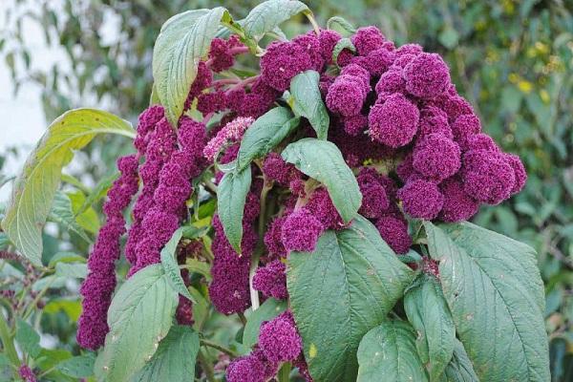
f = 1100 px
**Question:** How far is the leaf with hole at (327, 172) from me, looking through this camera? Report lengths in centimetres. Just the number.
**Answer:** 80.7

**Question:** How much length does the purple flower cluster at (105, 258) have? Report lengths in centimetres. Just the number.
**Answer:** 16.9

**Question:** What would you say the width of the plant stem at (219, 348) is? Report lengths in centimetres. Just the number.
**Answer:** 0.4

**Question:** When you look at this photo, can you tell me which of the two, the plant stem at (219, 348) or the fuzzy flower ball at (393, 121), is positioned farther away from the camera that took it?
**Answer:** plant stem

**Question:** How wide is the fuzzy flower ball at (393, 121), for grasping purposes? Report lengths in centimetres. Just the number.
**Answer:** 3.9

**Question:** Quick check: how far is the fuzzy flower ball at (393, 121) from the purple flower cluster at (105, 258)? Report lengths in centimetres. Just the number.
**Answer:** 28.3

